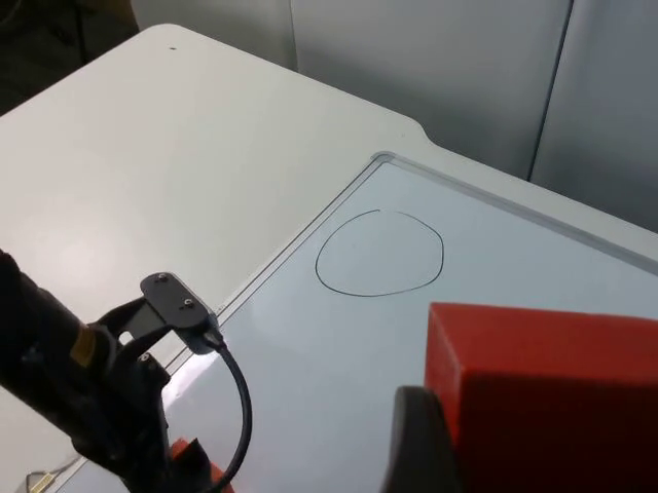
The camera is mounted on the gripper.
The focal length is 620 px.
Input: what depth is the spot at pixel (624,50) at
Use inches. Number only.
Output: 24.8
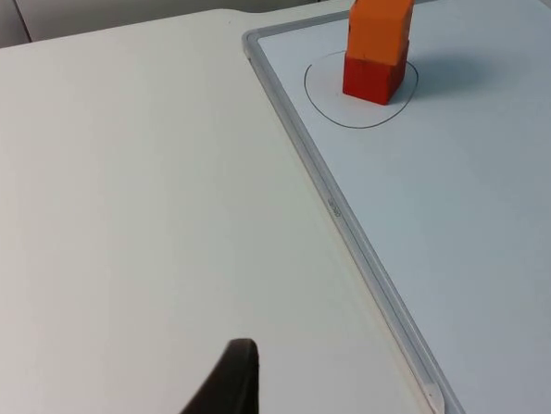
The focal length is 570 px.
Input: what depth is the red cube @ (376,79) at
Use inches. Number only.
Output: 22.5
